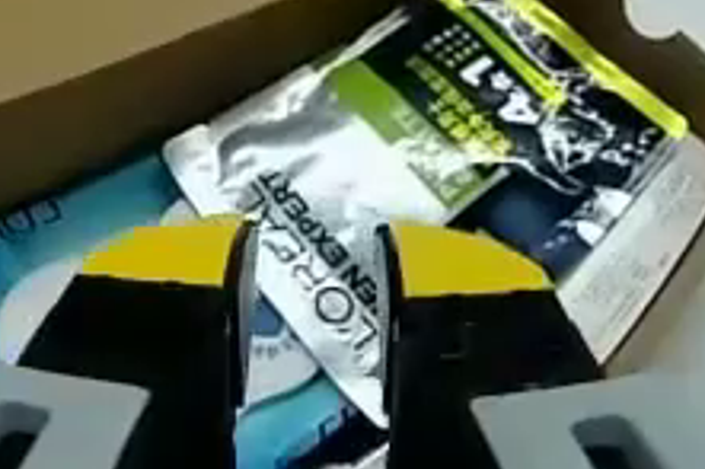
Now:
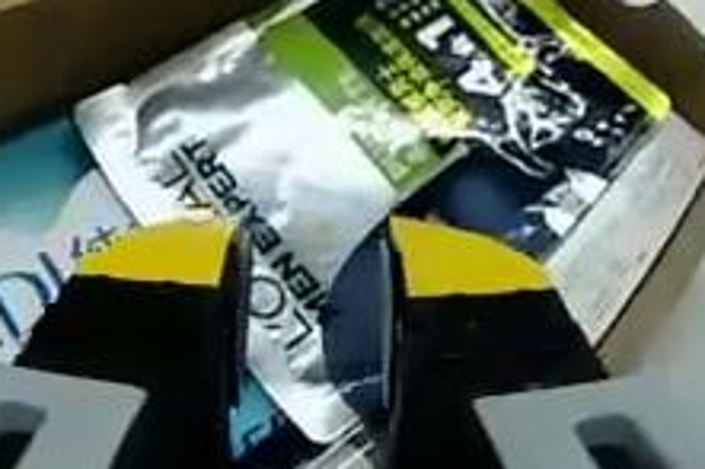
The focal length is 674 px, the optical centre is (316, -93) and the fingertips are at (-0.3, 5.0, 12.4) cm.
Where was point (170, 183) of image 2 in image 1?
[250, 209]
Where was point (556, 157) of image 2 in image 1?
[587, 177]
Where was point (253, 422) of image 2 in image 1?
[326, 414]
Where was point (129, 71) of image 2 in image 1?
[208, 112]
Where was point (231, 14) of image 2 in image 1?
[297, 59]
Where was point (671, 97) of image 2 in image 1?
[688, 119]
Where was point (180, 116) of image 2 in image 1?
[255, 151]
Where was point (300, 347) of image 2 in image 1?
[367, 347]
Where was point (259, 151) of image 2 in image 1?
[327, 180]
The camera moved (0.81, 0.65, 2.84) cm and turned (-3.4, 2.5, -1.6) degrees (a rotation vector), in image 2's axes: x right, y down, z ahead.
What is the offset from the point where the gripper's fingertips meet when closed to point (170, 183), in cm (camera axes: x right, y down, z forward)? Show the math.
In image 1: (250, 209)
Lens distortion: too large to triangulate
Depth ≈ 17.3 cm
Right of the camera ≈ -4.1 cm
Down from the camera ≈ 7.7 cm
From the fingertips = (right, down, depth) - fingertips = (-4.1, 7.7, 17.3) - (-0.3, 5.0, 12.4) = (-3.8, 2.7, 4.9) cm
Between the fingers? no
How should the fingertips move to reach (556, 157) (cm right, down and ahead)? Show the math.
In image 1: (587, 177)
Lens distortion: too large to triangulate
Depth ≈ 19.3 cm
Right of the camera ≈ 7.6 cm
Down from the camera ≈ 7.9 cm
From the fingertips = (right, down, depth) - fingertips = (7.6, 7.9, 19.3) - (-0.3, 5.0, 12.4) = (7.9, 2.9, 6.9) cm
Between the fingers? no
